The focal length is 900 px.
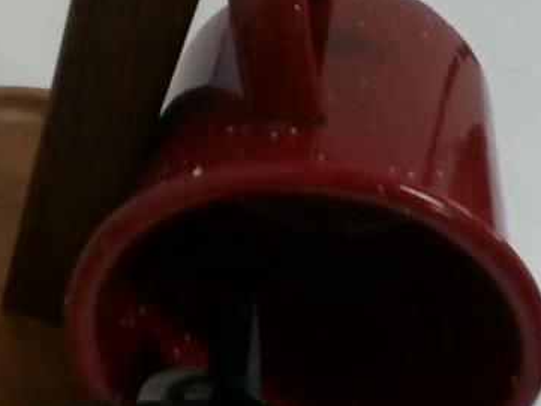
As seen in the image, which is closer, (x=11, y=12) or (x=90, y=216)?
(x=90, y=216)

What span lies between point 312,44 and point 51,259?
0.095 m

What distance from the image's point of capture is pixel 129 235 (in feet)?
0.556

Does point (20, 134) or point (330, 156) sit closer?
point (330, 156)

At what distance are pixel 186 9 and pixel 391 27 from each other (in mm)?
53

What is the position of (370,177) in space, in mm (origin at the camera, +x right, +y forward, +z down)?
(17, 156, -4)

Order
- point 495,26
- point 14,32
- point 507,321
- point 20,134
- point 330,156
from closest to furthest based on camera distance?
1. point 330,156
2. point 507,321
3. point 20,134
4. point 14,32
5. point 495,26

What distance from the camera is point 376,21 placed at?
202mm

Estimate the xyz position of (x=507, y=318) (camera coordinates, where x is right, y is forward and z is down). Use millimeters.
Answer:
(48, 183, 23)

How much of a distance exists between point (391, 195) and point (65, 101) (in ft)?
0.239

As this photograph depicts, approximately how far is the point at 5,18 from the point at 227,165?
21.3 centimetres

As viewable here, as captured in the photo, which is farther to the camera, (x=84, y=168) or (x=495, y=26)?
(x=495, y=26)

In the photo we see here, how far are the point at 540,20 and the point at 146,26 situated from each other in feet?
1.225

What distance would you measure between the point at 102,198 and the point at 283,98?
0.194 feet

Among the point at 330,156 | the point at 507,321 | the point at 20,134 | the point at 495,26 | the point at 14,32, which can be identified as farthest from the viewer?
the point at 495,26

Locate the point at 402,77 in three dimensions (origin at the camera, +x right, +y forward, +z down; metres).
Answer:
(0.027, 0.186, -0.026)

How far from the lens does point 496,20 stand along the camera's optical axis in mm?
481

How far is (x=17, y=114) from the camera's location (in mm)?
287

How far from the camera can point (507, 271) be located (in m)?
0.163

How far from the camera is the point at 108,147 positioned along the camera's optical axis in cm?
19.4

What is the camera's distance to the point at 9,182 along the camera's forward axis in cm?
27.2

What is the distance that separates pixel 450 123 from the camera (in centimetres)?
18.2

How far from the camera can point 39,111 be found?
0.290m
